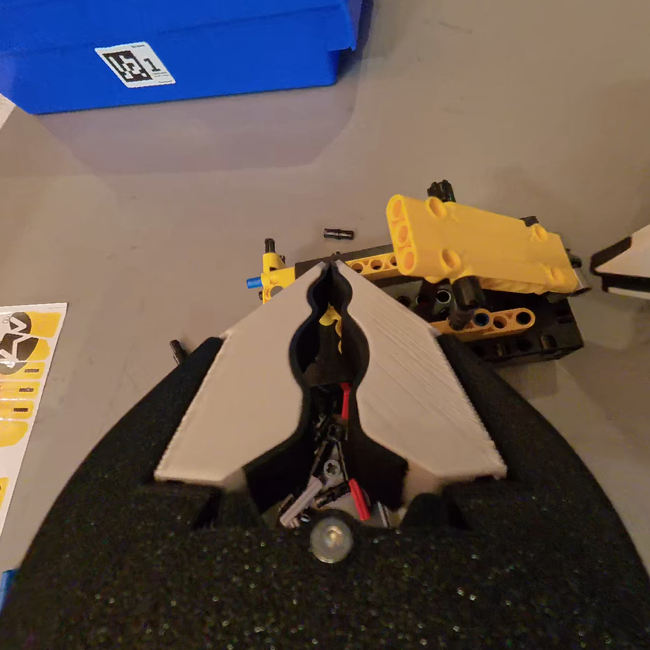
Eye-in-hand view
Hey, which is nearer the camera, the point at (257, 587) or the half-built yellow-and-black plastic brick assembly at (465, 269)?

point at (257, 587)

Please report the distance between the lens and the point at (211, 89). Answer in centimetres. Round it. Just the number.

25

What's the depth of the point at (601, 434) in this frame in centimetres? Round it. Just the number.

15

I want to know how far the point at (519, 256) is from the camera. Answer in centimetres. Round it. Just the number.

11

